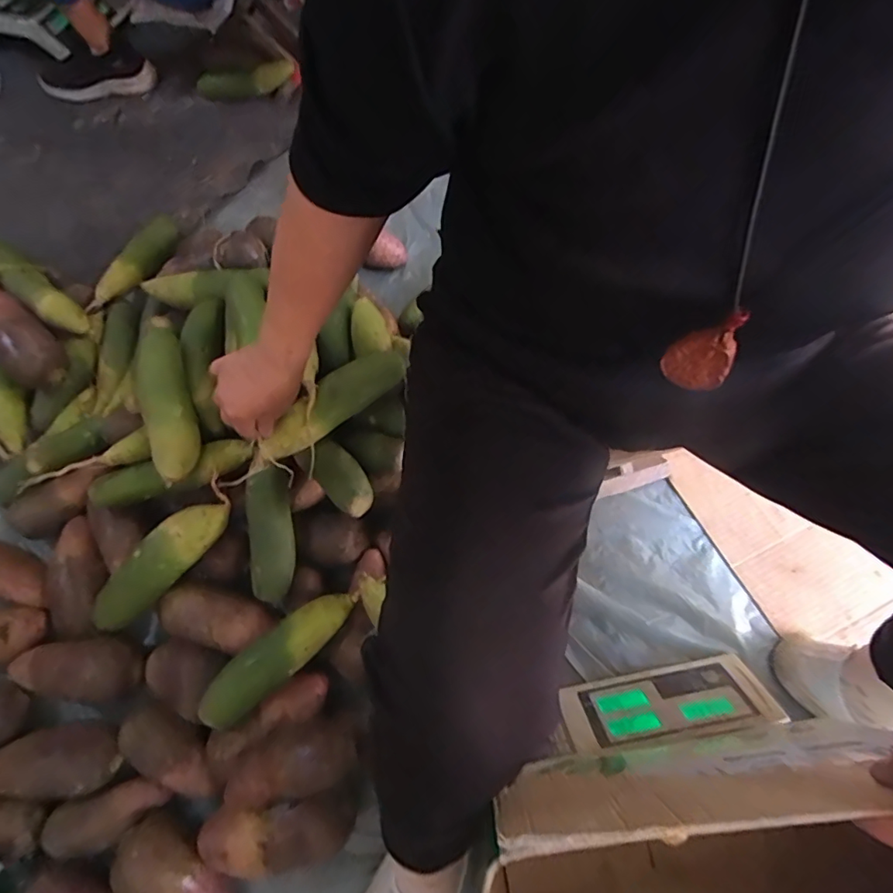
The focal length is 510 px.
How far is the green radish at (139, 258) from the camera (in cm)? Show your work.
Edges: (170, 217), (89, 311)
Physical size ≈ 21.2 cm
Size in the image = sqrt((170 - 89)^2 + (311 - 217)^2) = 124 px
Distance = focal length * physical size / size in the image = 510 * 21.2 / 124 = 87.2 cm
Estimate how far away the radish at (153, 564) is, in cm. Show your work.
Edges: (226, 496), (96, 627)
Physical size ≈ 22.1 cm
Size in the image = sqrt((226 - 96)^2 + (627 - 496)^2) = 185 px
Distance = focal length * physical size / size in the image = 510 * 22.1 / 185 = 60.9 cm
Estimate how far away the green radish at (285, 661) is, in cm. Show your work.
Edges: (200, 719), (352, 596)
Physical size ≈ 22.0 cm
Size in the image = sqrt((352 - 200)^2 + (719 - 596)^2) = 196 px
Distance = focal length * physical size / size in the image = 510 * 22.0 / 196 = 57.2 cm
